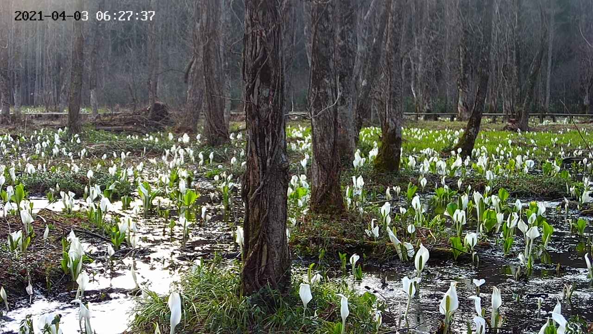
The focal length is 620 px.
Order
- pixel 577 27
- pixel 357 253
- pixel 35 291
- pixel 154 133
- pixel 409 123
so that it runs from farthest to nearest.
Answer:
pixel 577 27
pixel 409 123
pixel 154 133
pixel 357 253
pixel 35 291

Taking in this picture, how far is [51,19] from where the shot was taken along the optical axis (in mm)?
36969

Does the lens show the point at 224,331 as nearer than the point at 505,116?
Yes

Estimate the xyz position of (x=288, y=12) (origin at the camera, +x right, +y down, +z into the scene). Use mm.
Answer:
(-124, -2506, 10023)

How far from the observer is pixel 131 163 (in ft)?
37.1

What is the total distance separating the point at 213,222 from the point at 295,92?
32.9 metres

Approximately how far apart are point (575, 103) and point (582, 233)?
35.4 meters

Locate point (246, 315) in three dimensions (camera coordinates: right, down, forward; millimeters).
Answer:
(-285, 842, 3502)

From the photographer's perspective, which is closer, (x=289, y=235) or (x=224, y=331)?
(x=224, y=331)

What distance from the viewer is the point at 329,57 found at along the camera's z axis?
615cm

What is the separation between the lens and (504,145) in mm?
14070

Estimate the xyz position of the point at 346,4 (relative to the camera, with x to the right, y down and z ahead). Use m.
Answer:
(0.65, -2.10, 8.01)

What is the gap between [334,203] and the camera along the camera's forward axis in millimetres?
6082

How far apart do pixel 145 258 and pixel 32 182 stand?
3.81 metres

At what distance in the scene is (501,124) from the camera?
82.7 feet

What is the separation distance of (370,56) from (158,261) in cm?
944

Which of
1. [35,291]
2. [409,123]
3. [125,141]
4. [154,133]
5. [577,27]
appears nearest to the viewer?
[35,291]

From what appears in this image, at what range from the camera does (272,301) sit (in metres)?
3.71

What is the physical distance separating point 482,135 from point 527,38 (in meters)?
19.4

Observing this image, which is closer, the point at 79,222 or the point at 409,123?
the point at 79,222

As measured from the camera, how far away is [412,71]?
33.3m

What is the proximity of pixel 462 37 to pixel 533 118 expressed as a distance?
5.74 meters

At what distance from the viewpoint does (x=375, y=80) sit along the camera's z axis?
17.4m
